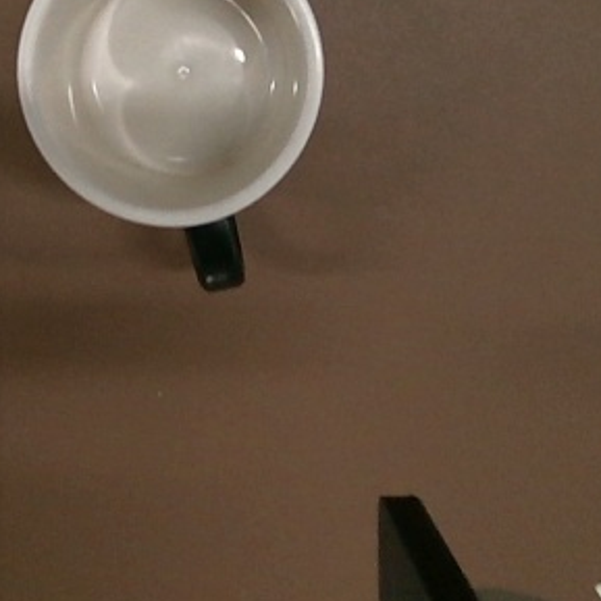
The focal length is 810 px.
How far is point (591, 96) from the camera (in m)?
0.33
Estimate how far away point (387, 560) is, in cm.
14.1
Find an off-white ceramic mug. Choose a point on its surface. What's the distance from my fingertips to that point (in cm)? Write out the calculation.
Where the fingertips would meet: pixel (143, 510), depth ≈ 16.4 cm
Off-white ceramic mug: pixel (171, 69), depth ≈ 33.4 cm
Forward = object depth − fingertip depth = 33.4 − 16.4 = 17.0 cm
Right of the fingertips ≈ 0.0 cm
Down from the fingertips ≈ -12.1 cm
Distance = √(forward² + right² + down²) = √(17.0² + 0.0² + (-12.1)²) = 20.9 cm
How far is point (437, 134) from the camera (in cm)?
33.8
